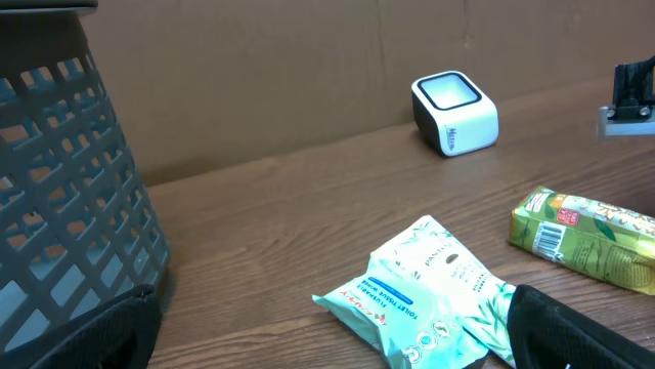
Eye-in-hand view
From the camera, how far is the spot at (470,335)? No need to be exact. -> 0.22 m
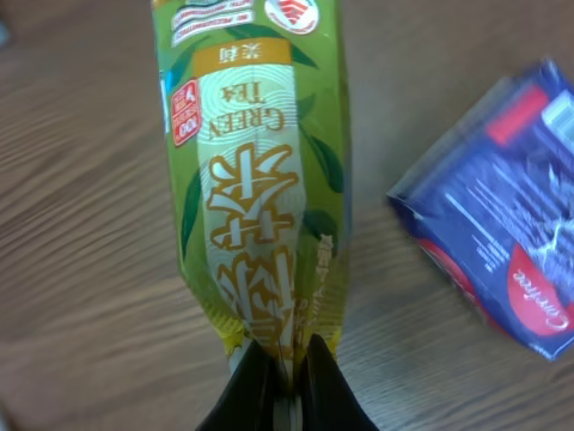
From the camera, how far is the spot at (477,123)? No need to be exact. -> 0.23 m
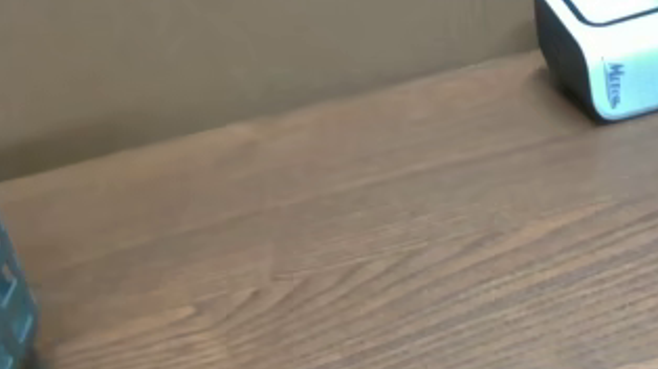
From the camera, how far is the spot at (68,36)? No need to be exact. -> 0.60 m
